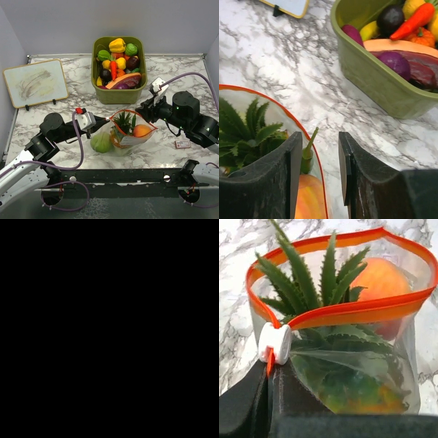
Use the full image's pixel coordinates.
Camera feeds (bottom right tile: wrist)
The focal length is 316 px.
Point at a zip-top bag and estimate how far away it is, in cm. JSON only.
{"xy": [355, 364], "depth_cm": 15.7}
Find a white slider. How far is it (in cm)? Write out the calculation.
Position in the image: (275, 343)
Edges: (259, 340), (290, 345)
Size in pixels = sqrt((290 - 259)^2 + (345 - 340)^2) = 31 px
Real size ≈ 1.2 cm
Distance from the camera = focal length * real size / size in pixels = 316 * 1.2 / 31 = 12.2 cm
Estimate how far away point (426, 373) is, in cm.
42.3
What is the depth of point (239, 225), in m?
0.741
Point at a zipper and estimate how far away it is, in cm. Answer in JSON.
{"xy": [355, 311], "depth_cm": 14.1}
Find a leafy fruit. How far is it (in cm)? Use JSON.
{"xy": [294, 287], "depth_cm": 16.5}
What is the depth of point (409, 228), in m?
0.620
